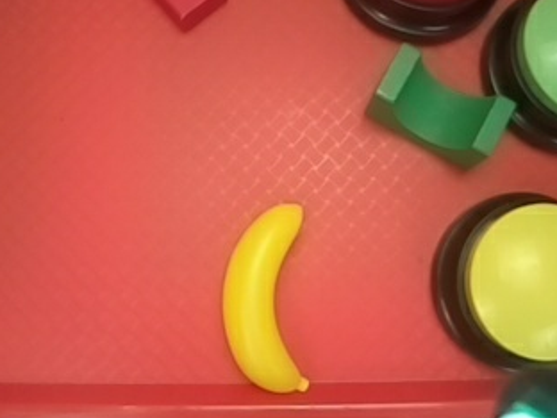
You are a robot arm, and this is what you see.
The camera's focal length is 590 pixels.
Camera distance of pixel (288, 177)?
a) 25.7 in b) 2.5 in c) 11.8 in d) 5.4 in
c)
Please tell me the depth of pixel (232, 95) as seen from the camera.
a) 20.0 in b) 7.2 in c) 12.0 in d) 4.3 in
c)
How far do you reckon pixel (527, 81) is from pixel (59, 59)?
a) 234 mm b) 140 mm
a)
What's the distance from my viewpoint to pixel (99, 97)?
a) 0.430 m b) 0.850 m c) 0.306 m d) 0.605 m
c)
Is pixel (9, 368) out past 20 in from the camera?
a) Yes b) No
b)
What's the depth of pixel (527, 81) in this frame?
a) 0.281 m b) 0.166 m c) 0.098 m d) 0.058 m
a)
